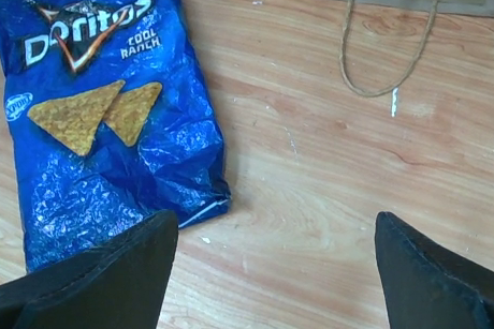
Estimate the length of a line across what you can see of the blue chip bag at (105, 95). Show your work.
Real size: about 15.7 cm
Edge pixels: (8, 124), (199, 68)
Size in pixels = sqrt((199 - 8)^2 + (124 - 68)^2) = 199 px
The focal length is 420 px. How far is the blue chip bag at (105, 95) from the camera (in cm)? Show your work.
Distance from the camera = focal length * real size / size in pixels = 420 * 15.7 / 199 = 33.1 cm
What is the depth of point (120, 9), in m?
0.370
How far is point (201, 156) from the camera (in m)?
0.321
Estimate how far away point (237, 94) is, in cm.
35.8
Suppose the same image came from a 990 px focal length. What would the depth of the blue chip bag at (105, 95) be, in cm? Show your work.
Distance from the camera = focal length * real size / size in pixels = 990 * 15.7 / 199 = 78.1 cm
